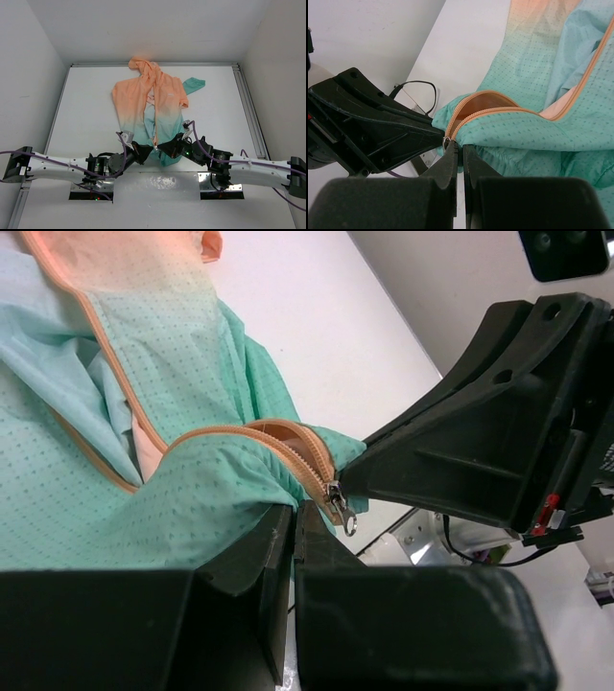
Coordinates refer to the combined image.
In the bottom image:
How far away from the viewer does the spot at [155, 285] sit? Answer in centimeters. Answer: 33.1 cm, roughly.
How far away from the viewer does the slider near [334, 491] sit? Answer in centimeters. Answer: 15.6 cm, roughly.
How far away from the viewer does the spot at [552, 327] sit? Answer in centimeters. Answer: 15.2 cm, roughly.
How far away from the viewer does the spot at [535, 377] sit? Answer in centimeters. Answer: 15.8 cm, roughly.
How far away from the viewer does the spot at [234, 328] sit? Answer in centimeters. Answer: 37.7 cm, roughly.
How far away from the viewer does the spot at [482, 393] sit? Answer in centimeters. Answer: 15.7 cm, roughly.
